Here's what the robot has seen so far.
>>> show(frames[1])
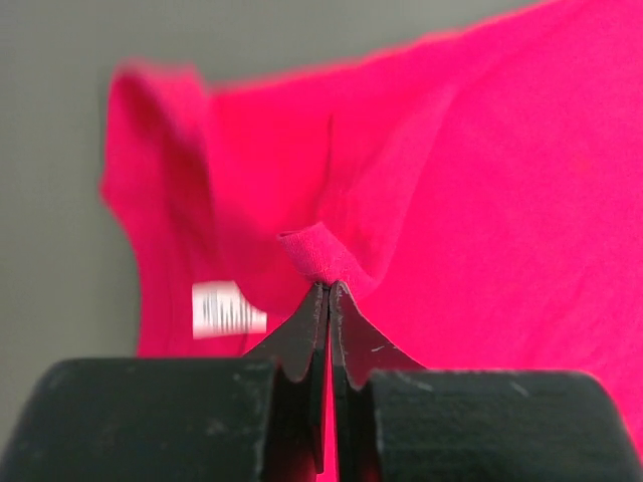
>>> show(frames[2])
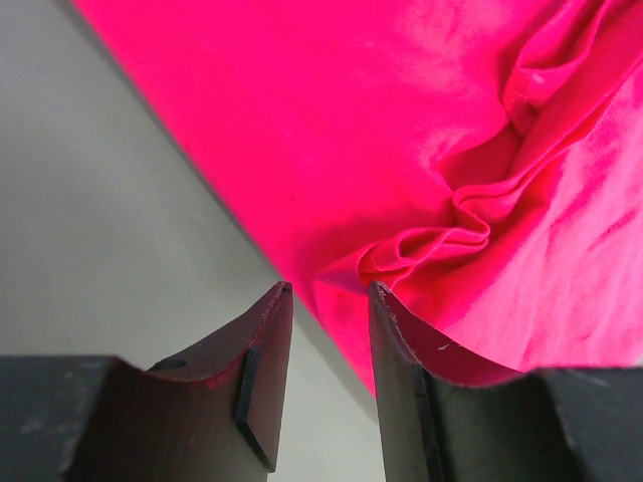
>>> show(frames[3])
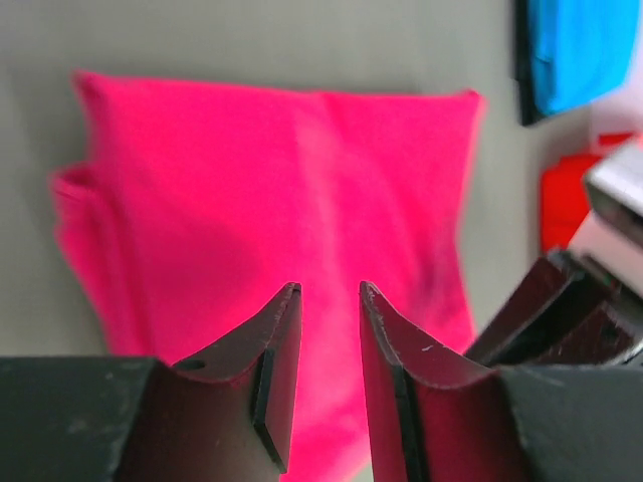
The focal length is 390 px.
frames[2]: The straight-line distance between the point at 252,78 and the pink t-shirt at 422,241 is 92 millimetres.
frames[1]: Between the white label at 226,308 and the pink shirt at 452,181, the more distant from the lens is the pink shirt.
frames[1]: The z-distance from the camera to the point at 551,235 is 304 millimetres.
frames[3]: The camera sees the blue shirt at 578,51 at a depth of 381 millimetres.
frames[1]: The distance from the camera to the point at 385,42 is 300 millimetres.
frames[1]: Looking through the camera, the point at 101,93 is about 243 millimetres away.
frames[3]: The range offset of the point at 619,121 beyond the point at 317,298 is 411 millimetres.
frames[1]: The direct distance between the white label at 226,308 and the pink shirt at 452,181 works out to 183 millimetres.
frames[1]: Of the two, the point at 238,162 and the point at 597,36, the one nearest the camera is the point at 238,162.
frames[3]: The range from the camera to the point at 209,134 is 153 millimetres.
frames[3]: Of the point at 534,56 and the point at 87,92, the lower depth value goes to the point at 87,92.
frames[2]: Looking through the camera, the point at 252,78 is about 148 millimetres away.
